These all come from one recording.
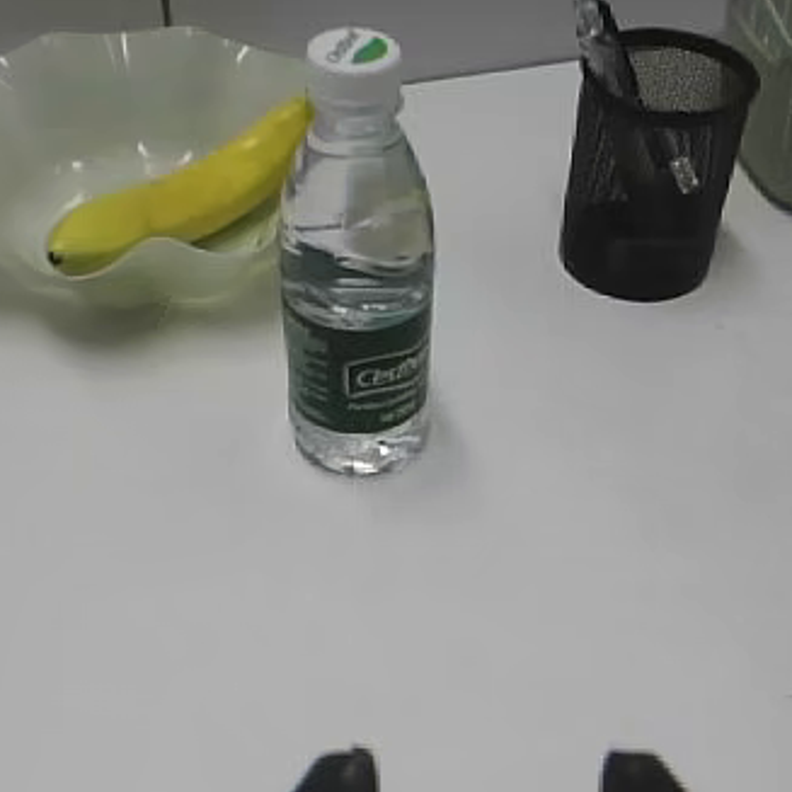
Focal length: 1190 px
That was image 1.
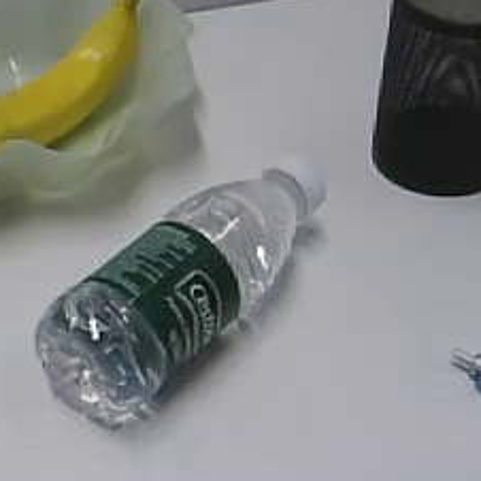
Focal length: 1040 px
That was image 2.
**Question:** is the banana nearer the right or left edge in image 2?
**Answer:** left

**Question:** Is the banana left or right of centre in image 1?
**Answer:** left

